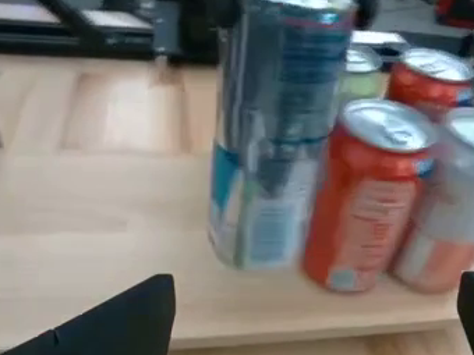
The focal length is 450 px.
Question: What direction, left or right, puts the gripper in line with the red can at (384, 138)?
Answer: right

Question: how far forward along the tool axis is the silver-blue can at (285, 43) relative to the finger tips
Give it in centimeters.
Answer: 8.8 centimeters

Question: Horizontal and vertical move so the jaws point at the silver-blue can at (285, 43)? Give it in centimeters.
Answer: left: 0.9 centimeters, up: 5.5 centimeters

